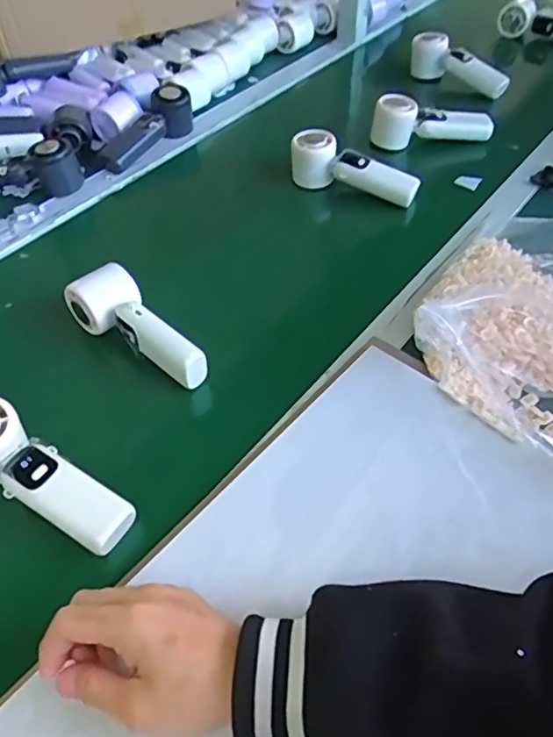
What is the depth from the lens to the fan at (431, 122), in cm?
82.4
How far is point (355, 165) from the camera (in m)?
0.719
